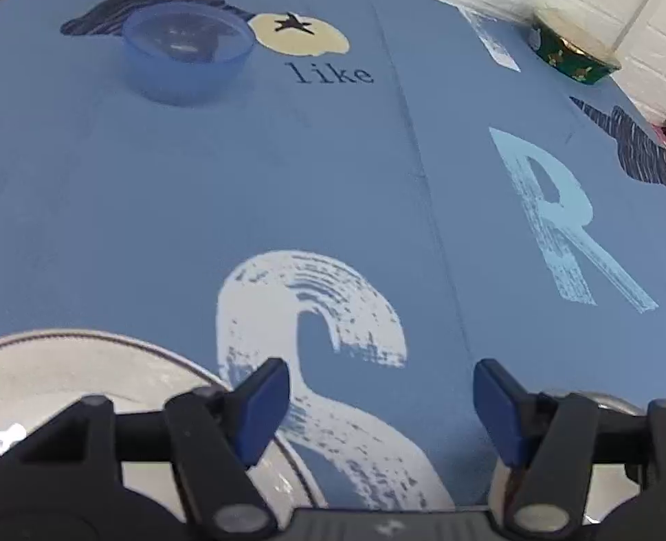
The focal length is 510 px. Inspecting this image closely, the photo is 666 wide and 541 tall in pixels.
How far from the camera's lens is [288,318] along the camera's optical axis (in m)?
0.27

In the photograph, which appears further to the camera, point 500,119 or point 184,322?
point 500,119

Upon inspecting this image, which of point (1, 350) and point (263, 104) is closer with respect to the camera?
point (1, 350)

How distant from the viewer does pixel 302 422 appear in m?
0.23

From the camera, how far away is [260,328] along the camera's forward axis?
0.26 m

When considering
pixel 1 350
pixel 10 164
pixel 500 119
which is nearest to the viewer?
pixel 1 350

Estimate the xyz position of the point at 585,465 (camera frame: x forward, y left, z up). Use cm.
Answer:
(7.0, -3.9, -3.2)

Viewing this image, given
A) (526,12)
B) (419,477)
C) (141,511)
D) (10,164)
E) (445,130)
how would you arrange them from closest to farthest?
(141,511) < (419,477) < (10,164) < (445,130) < (526,12)

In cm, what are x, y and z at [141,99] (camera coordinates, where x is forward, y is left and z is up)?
(34.0, 14.2, 12.1)

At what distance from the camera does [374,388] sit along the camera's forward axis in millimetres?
255

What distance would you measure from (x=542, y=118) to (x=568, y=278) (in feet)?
0.82

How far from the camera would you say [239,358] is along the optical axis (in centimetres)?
24.4

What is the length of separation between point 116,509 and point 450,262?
0.951ft

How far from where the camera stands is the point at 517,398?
10.9 cm

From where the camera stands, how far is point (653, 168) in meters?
0.55

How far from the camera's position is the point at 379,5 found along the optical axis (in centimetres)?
58.9

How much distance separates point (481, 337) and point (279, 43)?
324mm

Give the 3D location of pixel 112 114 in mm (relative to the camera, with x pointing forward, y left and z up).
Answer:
(321, 155, 105)

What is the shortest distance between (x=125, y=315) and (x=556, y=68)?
0.67m

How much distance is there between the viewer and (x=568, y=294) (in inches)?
13.56

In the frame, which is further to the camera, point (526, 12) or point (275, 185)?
point (526, 12)

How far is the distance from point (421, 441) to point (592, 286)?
20.6 centimetres

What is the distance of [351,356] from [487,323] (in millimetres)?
95
